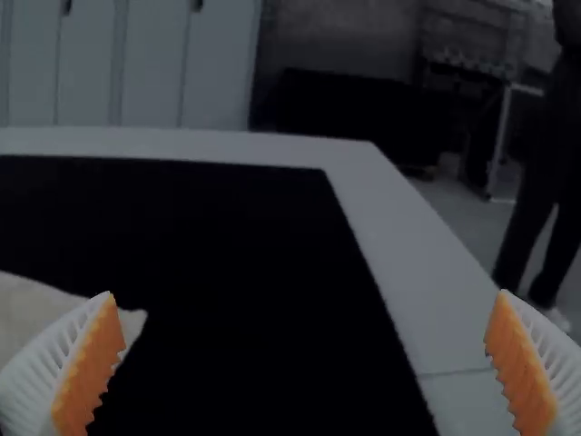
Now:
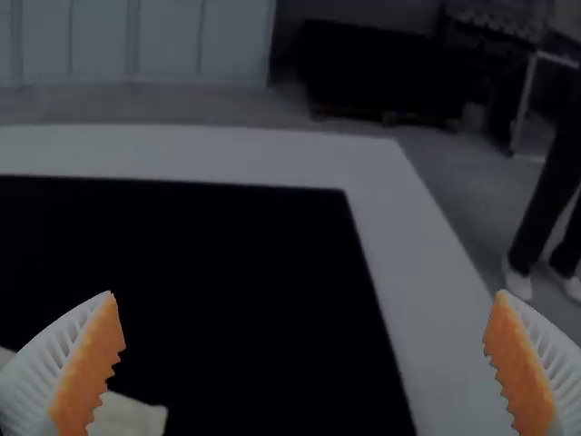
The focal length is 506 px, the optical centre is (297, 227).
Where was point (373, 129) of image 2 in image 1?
hidden
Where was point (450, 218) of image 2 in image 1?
hidden
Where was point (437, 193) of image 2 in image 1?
hidden
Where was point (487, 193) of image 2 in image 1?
[464, 237]
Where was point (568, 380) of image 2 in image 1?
on the gripper
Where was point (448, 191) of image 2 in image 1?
hidden
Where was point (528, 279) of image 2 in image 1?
hidden
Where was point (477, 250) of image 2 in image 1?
hidden
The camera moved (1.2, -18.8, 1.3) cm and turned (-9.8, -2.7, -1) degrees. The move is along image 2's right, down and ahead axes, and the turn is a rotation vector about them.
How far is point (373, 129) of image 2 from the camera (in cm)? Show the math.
In image 1: hidden, so can't triangulate
Estimated depth ≈ 301.5 cm
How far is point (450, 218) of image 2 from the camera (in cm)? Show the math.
In image 1: hidden, so can't triangulate
Estimated depth ≈ 223.3 cm
